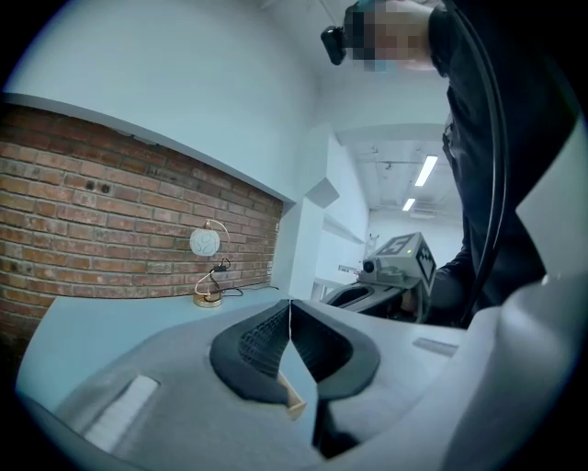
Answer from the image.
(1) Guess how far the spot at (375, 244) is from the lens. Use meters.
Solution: Roughly 4.212 m.
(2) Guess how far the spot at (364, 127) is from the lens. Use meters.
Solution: Roughly 0.882 m.
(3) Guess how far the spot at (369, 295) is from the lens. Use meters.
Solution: Roughly 0.140 m.
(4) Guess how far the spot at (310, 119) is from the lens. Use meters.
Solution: Roughly 1.079 m.
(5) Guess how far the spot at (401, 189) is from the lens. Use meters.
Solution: Roughly 3.008 m.
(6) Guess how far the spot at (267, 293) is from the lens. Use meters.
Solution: Roughly 0.862 m.
